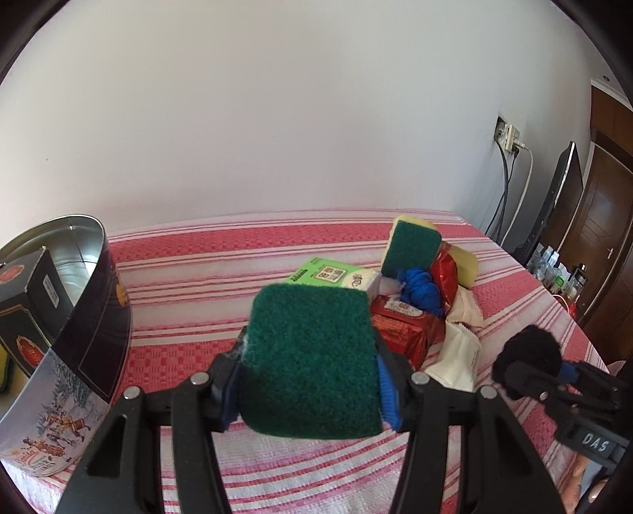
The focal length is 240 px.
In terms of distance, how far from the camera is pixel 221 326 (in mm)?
179

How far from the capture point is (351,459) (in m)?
0.111

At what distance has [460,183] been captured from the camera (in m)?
0.481

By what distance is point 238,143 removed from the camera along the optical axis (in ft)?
0.889

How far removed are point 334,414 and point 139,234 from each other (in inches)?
12.43

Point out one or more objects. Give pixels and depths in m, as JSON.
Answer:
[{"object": "green-faced sponge", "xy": [313, 356], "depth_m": 0.083}]

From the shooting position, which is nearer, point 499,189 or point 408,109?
point 408,109

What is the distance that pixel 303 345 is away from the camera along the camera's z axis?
8.6cm

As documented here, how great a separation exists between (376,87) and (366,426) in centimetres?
39.7

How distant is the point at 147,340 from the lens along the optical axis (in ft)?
0.500

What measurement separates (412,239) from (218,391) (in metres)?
0.219

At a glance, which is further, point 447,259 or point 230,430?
point 447,259

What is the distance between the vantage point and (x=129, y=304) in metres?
0.171

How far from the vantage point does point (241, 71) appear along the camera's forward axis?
210 millimetres

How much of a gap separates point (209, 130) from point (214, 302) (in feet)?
0.686

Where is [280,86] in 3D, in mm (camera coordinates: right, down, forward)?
(-38, -230, 241)

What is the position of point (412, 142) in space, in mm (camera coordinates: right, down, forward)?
(183, -227, 367)

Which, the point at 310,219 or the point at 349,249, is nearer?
the point at 349,249
